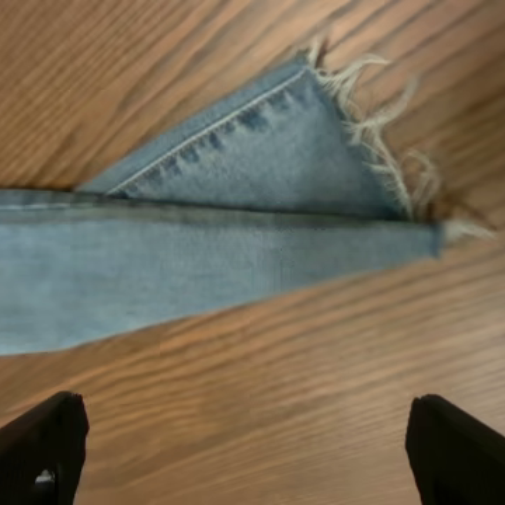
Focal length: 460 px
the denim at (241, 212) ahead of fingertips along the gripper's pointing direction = 5.5 inches
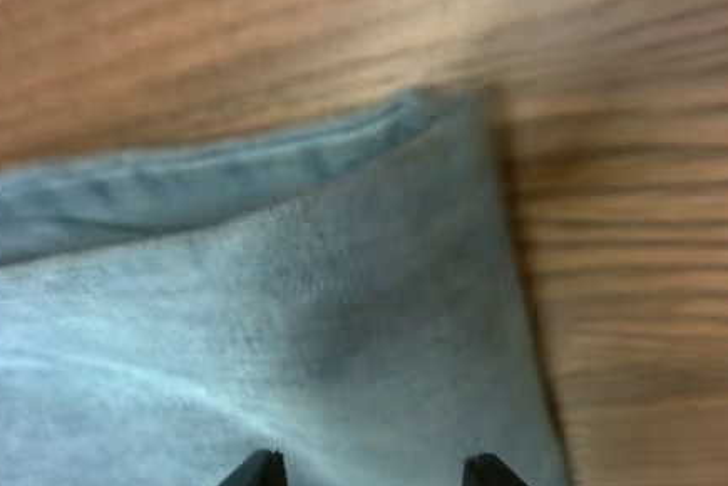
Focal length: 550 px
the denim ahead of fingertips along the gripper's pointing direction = 2.9 inches
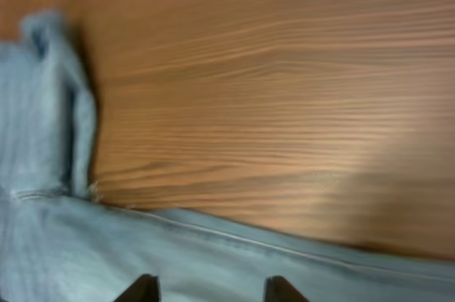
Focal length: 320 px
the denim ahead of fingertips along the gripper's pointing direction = 12.8 inches
